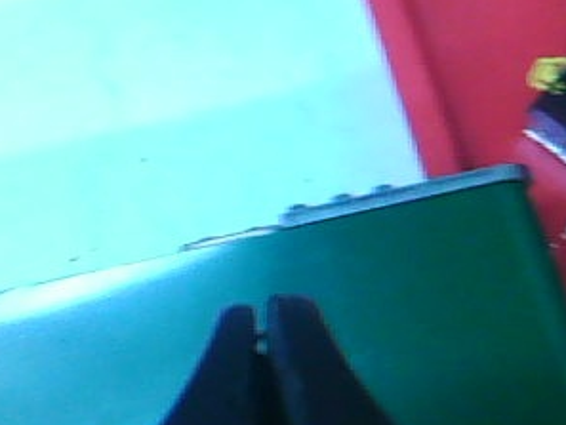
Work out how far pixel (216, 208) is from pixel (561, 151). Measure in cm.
About 13.2 cm.
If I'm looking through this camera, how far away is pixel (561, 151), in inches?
About 13.9 in.
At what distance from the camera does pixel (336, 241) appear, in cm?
About 28.6 cm.
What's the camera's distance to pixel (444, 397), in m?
About 0.274 m.
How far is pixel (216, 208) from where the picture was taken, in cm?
About 36.6 cm.
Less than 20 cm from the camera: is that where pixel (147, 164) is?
Nope.
